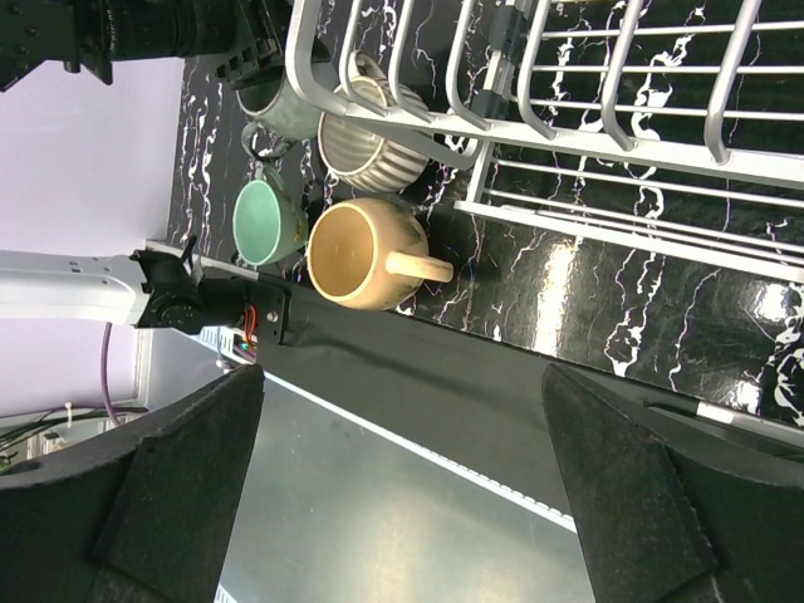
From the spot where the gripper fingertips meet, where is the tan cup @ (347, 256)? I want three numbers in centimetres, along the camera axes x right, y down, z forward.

(-5.5, -6.7, 32.0)

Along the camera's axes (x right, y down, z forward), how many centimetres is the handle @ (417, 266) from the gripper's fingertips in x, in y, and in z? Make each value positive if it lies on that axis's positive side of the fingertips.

(1.0, -5.1, 24.2)

